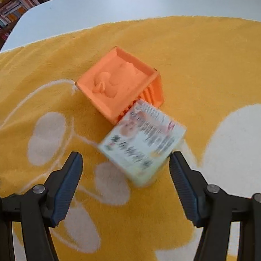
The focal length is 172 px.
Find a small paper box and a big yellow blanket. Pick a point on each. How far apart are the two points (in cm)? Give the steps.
Small paper box: pixel (143, 140), depth ≈ 11.8 cm
Big yellow blanket: pixel (199, 64), depth ≈ 17.8 cm
Difference in the image plane ≈ 10.2 cm
Depth difference = 17.8 - 11.8 = 6.0 cm
Straight-line distance = √(difference in the image plane² + depth difference²) = √(10.2² + 6.0²) = 11.8 cm
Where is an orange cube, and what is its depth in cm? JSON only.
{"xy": [120, 86], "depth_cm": 13.5}
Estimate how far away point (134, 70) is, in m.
0.138
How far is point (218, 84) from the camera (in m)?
0.163
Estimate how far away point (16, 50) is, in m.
0.297
